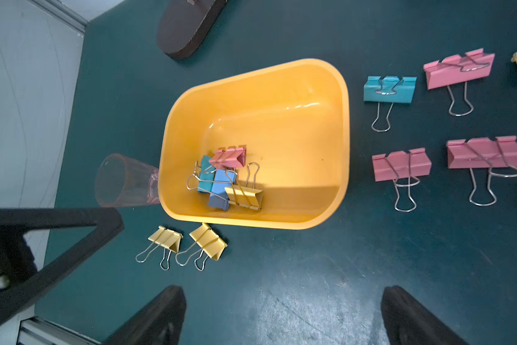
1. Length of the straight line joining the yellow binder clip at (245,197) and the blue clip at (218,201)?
0.047 meters.
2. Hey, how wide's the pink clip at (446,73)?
0.029 meters.
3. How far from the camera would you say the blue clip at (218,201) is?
0.296 meters.
